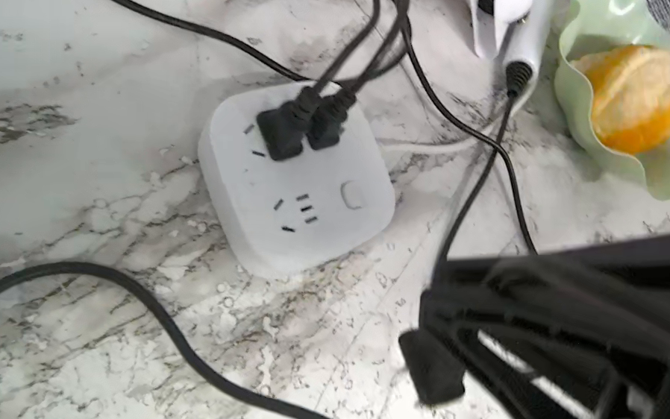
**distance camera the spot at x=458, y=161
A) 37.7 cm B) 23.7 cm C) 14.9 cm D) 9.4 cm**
A

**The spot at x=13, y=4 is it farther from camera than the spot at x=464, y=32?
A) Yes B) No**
B

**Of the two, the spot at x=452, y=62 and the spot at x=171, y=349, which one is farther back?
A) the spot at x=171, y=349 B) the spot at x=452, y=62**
B

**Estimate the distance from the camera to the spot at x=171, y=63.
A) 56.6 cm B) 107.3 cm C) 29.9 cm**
C

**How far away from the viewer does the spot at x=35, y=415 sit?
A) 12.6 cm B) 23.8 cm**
B

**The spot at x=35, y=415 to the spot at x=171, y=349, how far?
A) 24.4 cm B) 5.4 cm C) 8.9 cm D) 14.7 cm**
B

